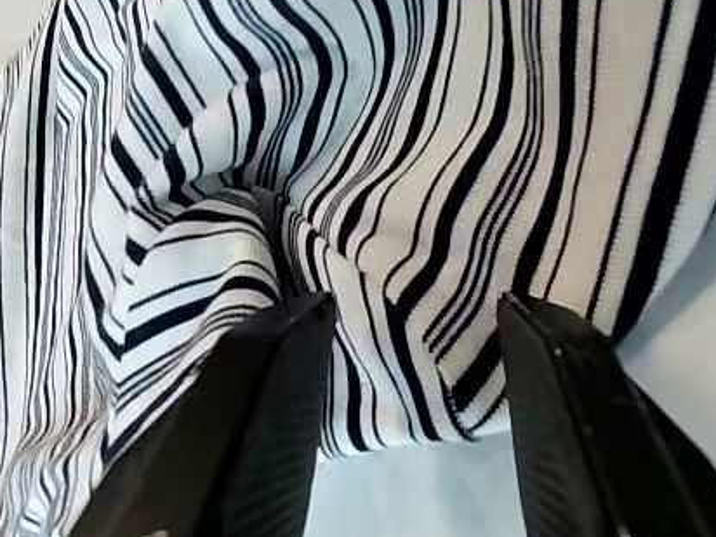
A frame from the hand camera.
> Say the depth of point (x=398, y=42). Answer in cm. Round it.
~13 centimetres
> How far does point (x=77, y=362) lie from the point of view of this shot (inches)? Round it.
~8 inches
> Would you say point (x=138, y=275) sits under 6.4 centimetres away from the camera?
No
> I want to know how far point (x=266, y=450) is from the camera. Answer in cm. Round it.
~7 centimetres
